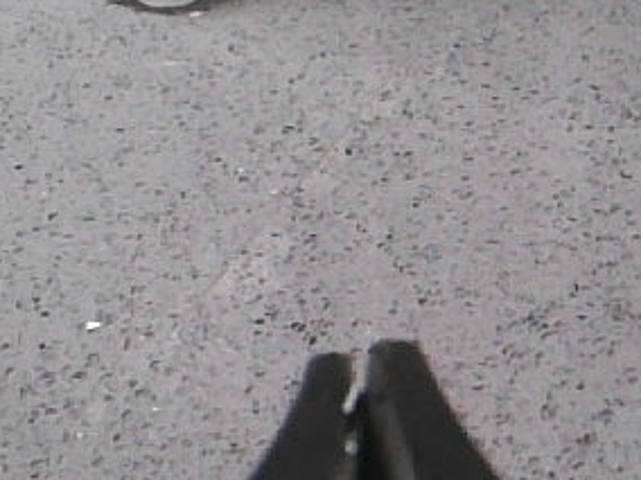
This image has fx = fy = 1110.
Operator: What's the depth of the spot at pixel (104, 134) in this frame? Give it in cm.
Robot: 35.1
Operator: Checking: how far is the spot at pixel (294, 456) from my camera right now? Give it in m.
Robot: 0.093
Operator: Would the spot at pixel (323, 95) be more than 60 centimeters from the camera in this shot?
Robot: no
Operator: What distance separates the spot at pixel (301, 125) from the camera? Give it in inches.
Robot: 13.7
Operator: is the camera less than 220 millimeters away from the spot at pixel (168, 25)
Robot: no
